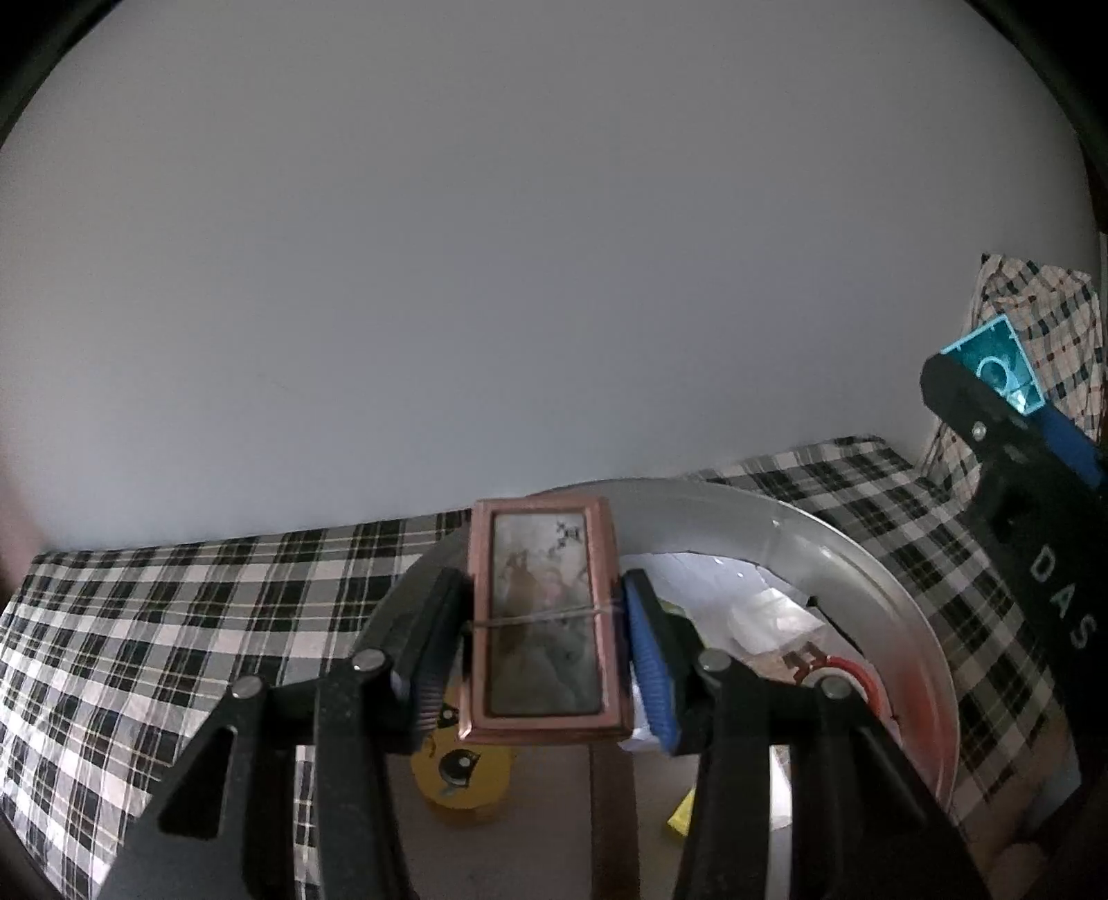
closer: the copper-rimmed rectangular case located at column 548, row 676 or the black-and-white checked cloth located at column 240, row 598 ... copper-rimmed rectangular case
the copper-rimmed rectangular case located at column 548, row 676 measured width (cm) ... 3.7
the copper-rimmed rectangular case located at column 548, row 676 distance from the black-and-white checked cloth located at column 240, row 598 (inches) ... 10.8
